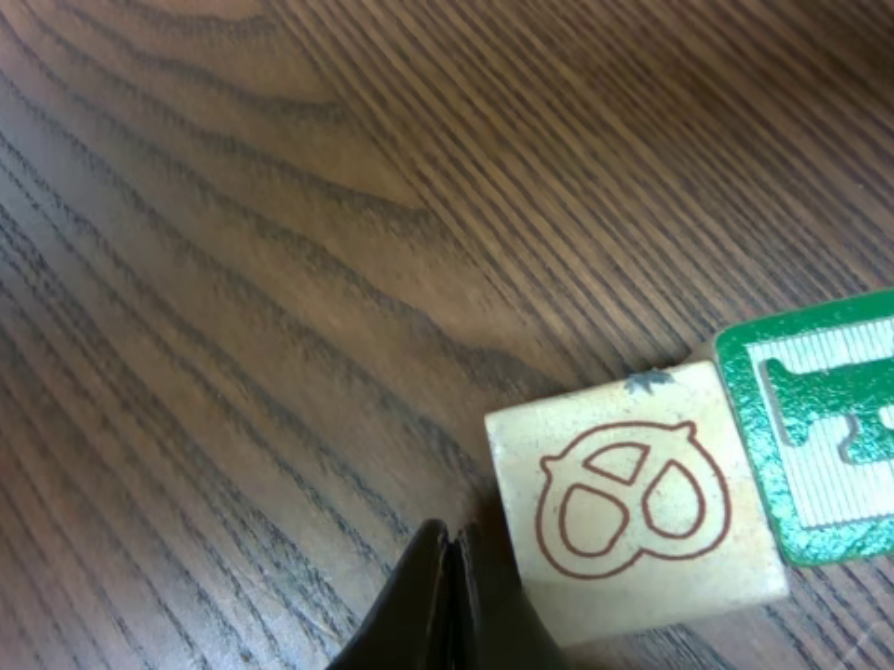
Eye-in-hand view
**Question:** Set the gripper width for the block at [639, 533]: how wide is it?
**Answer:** 1.2 inches.

